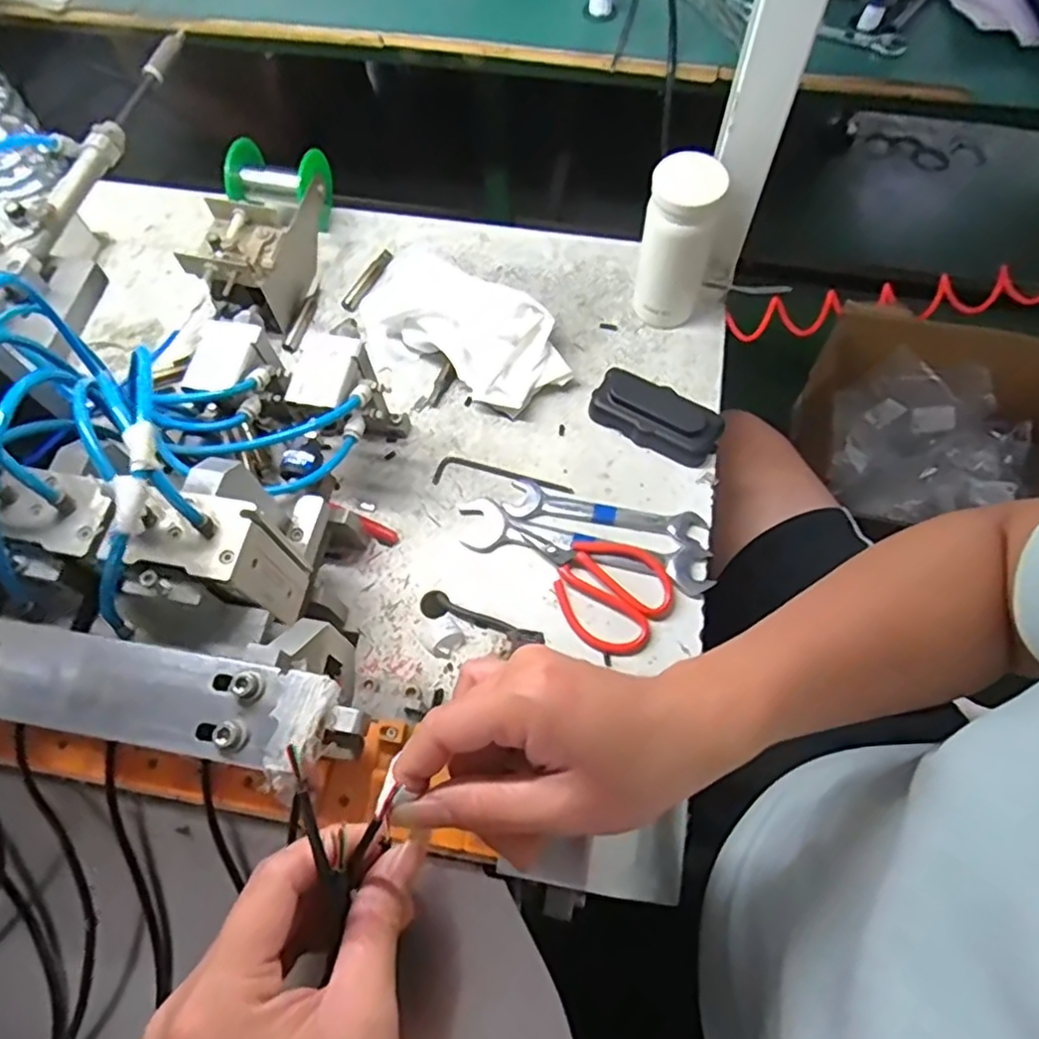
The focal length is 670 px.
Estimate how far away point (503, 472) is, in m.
0.547
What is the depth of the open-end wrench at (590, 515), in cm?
52.0
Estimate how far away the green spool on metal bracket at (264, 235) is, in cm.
60.5
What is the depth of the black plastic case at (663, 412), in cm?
56.0
